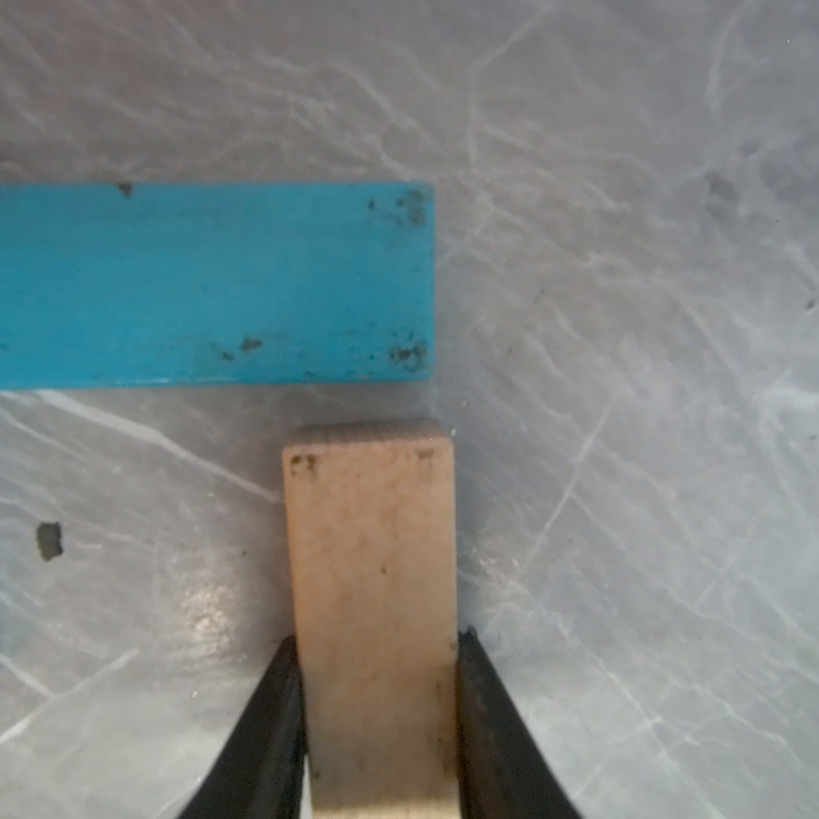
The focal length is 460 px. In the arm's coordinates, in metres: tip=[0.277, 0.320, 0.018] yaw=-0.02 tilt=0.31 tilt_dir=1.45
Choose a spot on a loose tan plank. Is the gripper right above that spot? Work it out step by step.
Loose tan plank: pixel (370, 524)
Where the gripper would land: (386, 662)
Error right in the image ≈ -0.004 m
Error up in the image ≈ 0.033 m
Image right, in the arm's axes = (cos(yaw), sin(yaw)) = (cos(-0.02), sin(-0.02)) = (1.000, -0.020)
Image up, in the arm's axes = (-sin(yaw), cos(yaw)) = (0.020, 1.000)
Move = error right * image right + error up * image up = -0.004 * (1.000, -0.020) + 0.033 * (0.020, 1.000) = (-0.003, 0.033) m
New position = tip + move = (0.277, 0.320) + (-0.003, 0.033) = (0.274, 0.353) m
Distance to move = sqrt((-0.003)^2 + 0.033^2) = 0.033 m
Lined up (within 0.02 m)? 0.033 >= 0.02, so no
